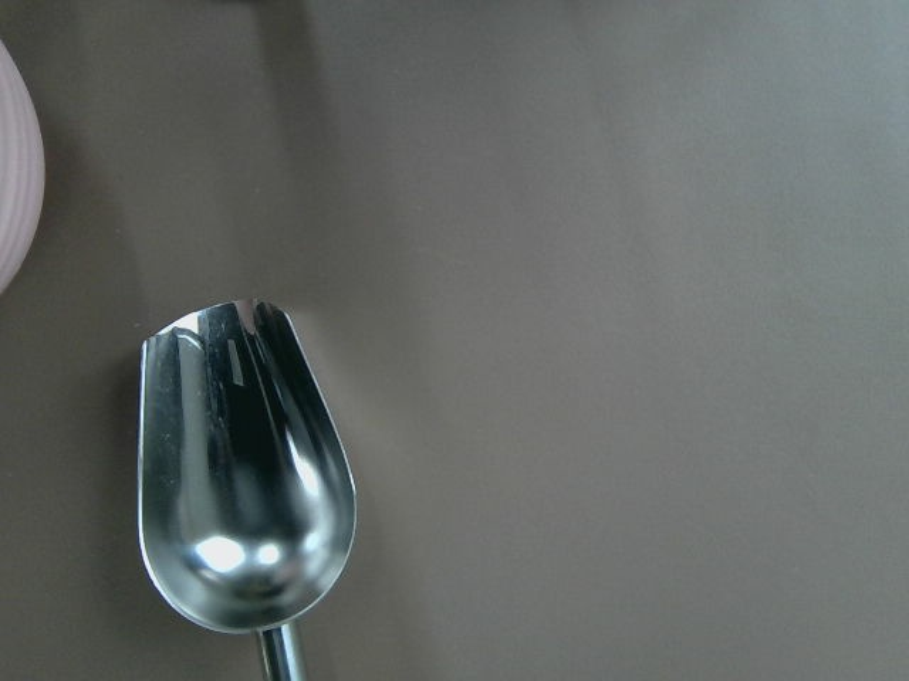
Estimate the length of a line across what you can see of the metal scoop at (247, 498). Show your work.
True size ≈ 15.0 cm
Endpoints: (247, 301), (247, 632)
Size in pixels = 632 − 301 = 331 px
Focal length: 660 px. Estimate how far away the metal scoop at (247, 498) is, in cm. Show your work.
Depth = focal length × true size ÷ size in pixels = 660 × 15.0 ÷ 331 = 29.9 cm
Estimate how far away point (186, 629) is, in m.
0.331
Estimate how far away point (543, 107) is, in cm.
32.3
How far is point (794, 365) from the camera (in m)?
0.330
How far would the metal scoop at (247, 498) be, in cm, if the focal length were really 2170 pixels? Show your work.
Depth = focal length × true size ÷ size in pixels = 2170 × 15.0 ÷ 331 = 98.3 cm
